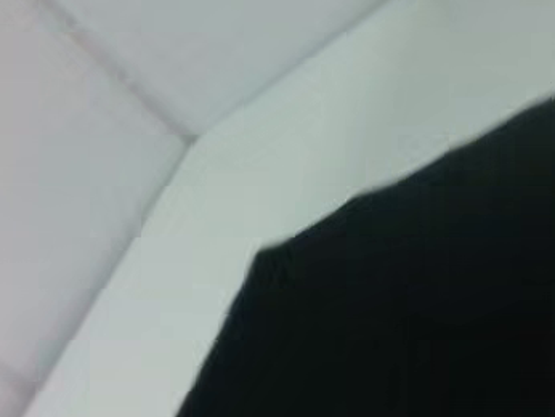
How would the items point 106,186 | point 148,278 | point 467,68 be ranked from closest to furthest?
point 467,68 < point 148,278 < point 106,186

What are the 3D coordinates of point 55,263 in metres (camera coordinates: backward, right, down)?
(-1.110, -0.246, 0.062)

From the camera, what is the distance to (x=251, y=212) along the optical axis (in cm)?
91.1

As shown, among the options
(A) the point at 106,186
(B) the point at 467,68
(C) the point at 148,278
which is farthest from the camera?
(A) the point at 106,186

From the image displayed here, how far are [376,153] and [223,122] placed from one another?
0.49 m

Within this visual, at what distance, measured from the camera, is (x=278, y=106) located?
3.571ft

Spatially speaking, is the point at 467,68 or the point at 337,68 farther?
the point at 337,68

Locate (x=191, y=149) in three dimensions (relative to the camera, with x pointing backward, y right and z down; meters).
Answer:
(-1.261, -0.110, -0.075)

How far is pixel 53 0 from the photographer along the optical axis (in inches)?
46.71

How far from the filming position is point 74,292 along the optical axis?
43.92 inches

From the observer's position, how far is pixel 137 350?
0.88 m

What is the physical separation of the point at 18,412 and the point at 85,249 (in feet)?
0.66

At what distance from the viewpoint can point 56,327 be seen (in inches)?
42.91

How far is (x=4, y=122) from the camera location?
111.5 cm

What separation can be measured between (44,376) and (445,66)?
21.87 inches

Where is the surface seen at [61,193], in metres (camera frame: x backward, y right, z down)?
(-1.138, -0.245, -0.017)

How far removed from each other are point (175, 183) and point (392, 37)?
0.38m

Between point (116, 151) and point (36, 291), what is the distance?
0.683 ft

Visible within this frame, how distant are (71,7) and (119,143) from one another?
170 millimetres

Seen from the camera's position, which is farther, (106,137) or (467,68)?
(106,137)

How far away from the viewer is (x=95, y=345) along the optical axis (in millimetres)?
987

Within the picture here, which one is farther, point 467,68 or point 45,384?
point 45,384

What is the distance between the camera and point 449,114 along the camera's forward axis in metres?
0.72
